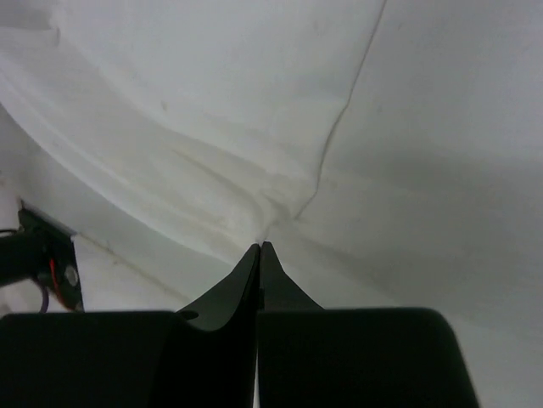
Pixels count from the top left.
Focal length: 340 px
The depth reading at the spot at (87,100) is 31 centimetres.
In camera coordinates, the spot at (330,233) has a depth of 17 centimetres.
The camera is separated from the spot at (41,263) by 42 centimetres.
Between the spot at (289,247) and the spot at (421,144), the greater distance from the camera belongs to the spot at (289,247).
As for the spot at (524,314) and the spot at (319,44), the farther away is the spot at (319,44).
